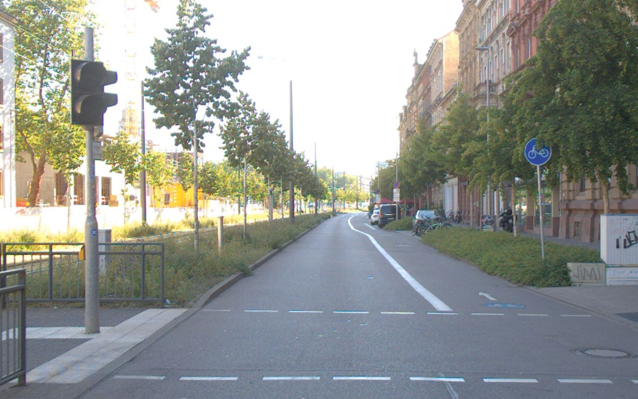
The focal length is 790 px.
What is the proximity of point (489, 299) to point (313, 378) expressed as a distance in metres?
7.69

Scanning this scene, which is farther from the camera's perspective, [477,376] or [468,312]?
[468,312]

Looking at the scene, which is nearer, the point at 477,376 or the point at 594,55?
the point at 477,376

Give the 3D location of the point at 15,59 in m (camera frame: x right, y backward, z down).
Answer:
(-23.06, -61.63, -10.14)

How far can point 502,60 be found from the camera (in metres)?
53.5

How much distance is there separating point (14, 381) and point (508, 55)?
4825cm

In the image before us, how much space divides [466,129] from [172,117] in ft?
73.6

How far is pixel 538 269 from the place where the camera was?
57.0ft

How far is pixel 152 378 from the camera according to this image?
290 inches

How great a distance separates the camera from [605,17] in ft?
58.9

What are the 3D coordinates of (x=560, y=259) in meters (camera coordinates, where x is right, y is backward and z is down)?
(5.36, -17.20, 1.26)

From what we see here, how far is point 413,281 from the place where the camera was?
17949mm

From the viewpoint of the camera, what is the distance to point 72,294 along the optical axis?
12998mm

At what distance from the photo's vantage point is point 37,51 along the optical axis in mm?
64238

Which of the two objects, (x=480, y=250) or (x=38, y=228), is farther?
(x=38, y=228)

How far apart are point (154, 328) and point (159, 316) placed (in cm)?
120

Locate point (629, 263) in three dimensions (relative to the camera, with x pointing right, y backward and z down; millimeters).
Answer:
(6714, -16749, 1318)

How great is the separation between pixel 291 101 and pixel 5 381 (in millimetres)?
48482

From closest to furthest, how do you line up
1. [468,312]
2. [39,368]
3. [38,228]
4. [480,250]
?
[39,368] < [468,312] < [480,250] < [38,228]

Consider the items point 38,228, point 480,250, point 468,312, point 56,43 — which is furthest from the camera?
point 56,43

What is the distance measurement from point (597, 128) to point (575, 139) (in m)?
0.54

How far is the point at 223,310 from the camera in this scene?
482 inches

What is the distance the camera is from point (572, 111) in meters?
18.2
